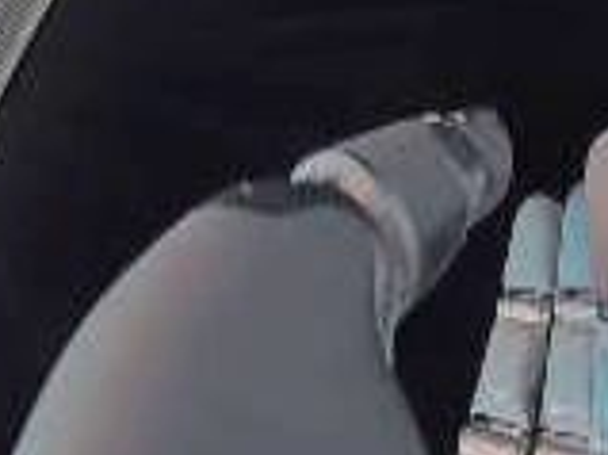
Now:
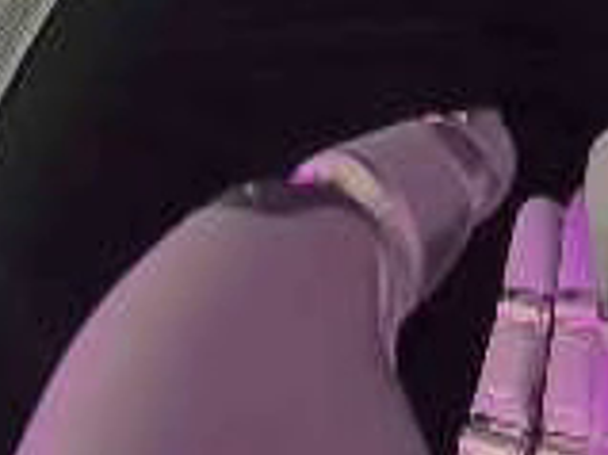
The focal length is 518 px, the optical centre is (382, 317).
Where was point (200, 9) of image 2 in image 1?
[199, 1]
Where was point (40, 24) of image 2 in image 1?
[37, 21]
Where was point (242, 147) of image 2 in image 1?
[241, 141]
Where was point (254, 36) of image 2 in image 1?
[253, 26]
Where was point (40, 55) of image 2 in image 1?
[38, 51]
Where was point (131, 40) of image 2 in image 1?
[130, 33]
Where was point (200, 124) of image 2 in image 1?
[201, 114]
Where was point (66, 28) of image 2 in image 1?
[64, 24]
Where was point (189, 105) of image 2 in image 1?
[189, 96]
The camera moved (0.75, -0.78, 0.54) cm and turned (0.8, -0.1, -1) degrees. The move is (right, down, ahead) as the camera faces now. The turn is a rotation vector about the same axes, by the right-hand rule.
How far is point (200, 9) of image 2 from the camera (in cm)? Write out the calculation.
Same point in image 1: (199, 1)
Lens distortion: too large to triangulate
Estimated depth ≈ 101.4 cm
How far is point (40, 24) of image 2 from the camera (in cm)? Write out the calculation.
Same point in image 1: (37, 21)
Lens distortion: too large to triangulate
Estimated depth ≈ 120.0 cm
